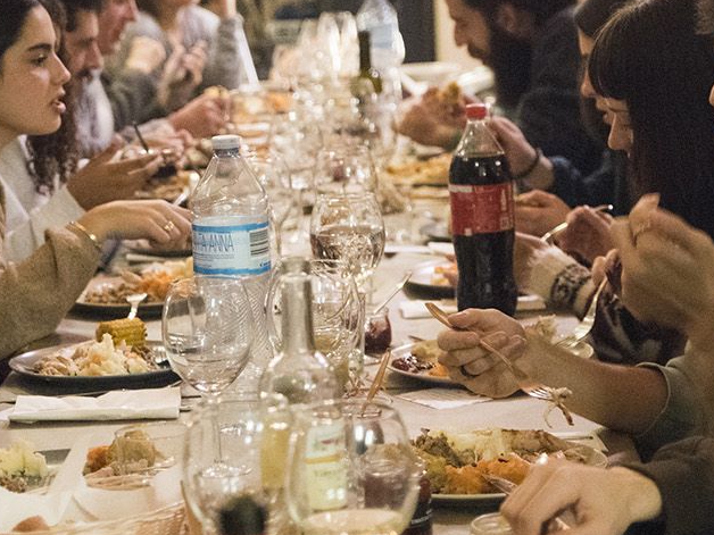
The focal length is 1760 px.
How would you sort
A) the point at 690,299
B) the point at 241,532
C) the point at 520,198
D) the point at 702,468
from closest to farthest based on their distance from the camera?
the point at 241,532 → the point at 702,468 → the point at 690,299 → the point at 520,198

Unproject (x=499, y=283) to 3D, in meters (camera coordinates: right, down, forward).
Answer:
(0.24, 0.03, 2.95)

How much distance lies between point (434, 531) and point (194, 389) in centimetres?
54

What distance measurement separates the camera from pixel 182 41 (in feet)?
24.9

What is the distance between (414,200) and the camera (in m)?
4.39

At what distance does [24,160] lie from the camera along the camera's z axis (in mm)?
4200

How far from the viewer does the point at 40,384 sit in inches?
103

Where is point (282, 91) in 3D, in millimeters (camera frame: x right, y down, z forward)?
(-248, -585, 5845)

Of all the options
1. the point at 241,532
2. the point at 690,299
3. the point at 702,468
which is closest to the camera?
the point at 241,532

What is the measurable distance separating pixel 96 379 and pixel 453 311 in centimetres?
69

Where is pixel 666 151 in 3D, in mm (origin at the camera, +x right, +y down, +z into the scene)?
(494, -185, 2825)

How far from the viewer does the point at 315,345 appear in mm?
2263

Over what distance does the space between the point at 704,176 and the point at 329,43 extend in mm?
2888

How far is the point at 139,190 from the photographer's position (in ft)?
13.1

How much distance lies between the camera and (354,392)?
2.25 m

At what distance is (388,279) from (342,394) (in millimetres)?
1223

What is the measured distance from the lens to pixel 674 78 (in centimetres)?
281

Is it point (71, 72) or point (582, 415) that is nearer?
point (582, 415)

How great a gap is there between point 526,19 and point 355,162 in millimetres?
1317

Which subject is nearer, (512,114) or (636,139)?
(636,139)

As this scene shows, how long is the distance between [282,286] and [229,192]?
100 centimetres

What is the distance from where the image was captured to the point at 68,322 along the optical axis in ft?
10.6

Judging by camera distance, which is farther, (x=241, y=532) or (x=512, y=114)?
(x=512, y=114)
